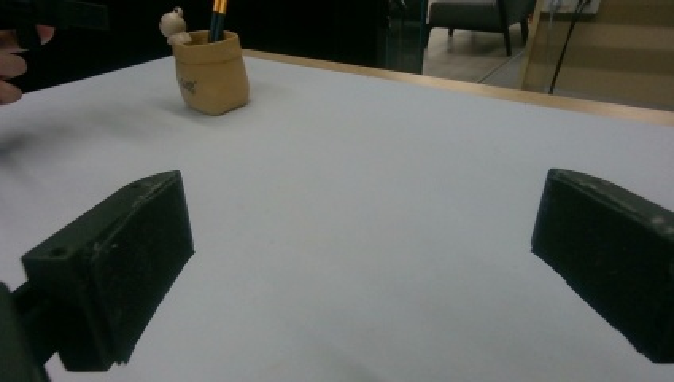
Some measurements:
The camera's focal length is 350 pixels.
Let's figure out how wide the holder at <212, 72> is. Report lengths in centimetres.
7.6 centimetres.
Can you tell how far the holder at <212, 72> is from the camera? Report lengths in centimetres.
36.6 centimetres.
